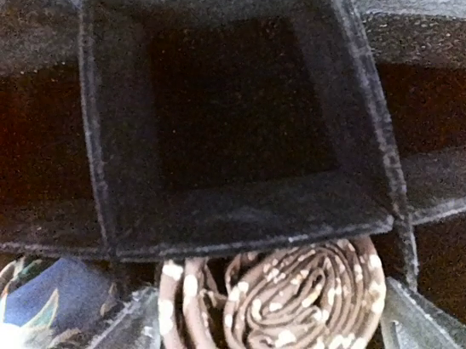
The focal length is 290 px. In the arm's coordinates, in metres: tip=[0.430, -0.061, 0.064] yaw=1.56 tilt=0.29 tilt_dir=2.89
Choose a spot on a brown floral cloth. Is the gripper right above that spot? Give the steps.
Brown floral cloth: pixel (313, 295)
Going straight down, the gripper lands at: (272, 300)
Error right in the image ≈ 0.012 m
Error up in the image ≈ 0.009 m
Image right, in the arm's axes = (cos(yaw), sin(yaw)) = (cos(1.56), sin(1.56)) = (0.011, 1.000)
Image up, in the arm's axes = (-sin(yaw), cos(yaw)) = (-1.000, 0.011)
Move = error right * image right + error up * image up = 0.012 * (0.011, 1.000) + 0.009 * (-1.000, 0.011) = (-0.009, 0.012) m
New position = tip + move = (0.430, -0.061) + (-0.009, 0.012) = (0.421, -0.049) m
Length of the move = sqrt((-0.009)^2 + 0.012^2) = 0.015 m
Lined up (within 0.02 m)? 0.015 < 0.02, so yes
